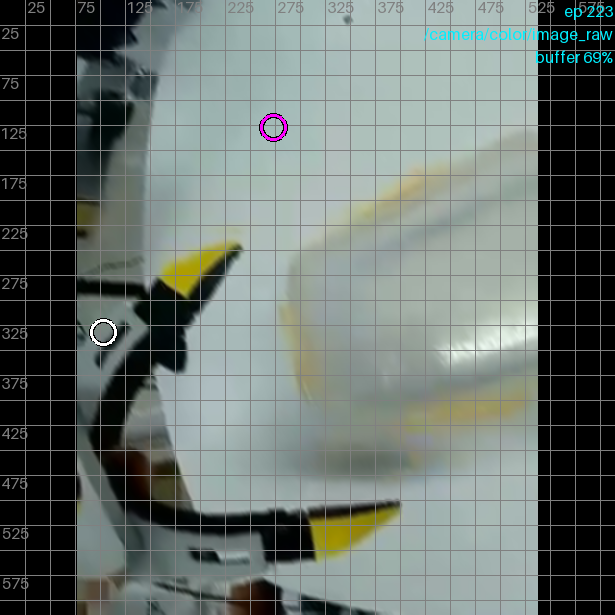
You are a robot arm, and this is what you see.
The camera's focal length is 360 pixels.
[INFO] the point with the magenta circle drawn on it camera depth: 0.349 m
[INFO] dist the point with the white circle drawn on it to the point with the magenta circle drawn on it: 0.287 m
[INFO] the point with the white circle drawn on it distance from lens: 0.160 m
